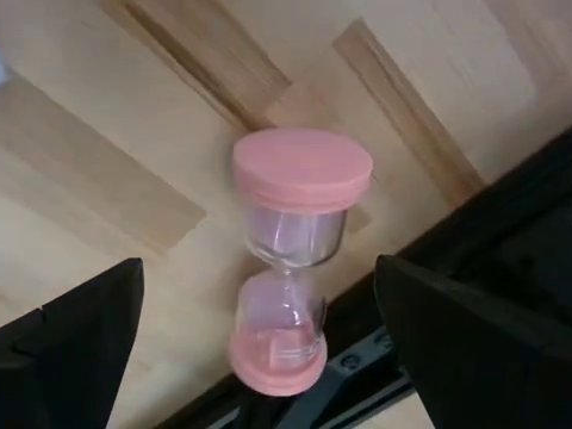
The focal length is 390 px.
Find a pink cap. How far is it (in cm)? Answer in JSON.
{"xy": [300, 166], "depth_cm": 11.5}
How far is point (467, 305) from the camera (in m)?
0.072
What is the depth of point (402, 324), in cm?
9.2
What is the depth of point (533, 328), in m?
0.063
